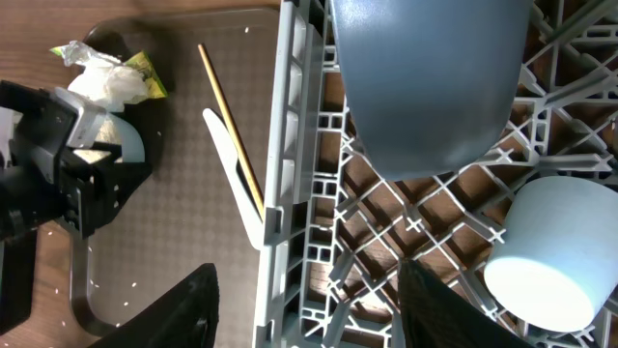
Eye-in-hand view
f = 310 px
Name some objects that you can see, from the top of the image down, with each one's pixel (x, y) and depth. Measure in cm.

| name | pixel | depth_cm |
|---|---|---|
| crumpled plastic wrapper | [108, 83] | 37.4 |
| white plastic knife | [226, 149] | 35.6 |
| wooden chopstick | [255, 189] | 34.8 |
| gray tray | [184, 217] | 37.8 |
| white cup | [555, 268] | 18.2 |
| white dish rack | [314, 286] | 33.3 |

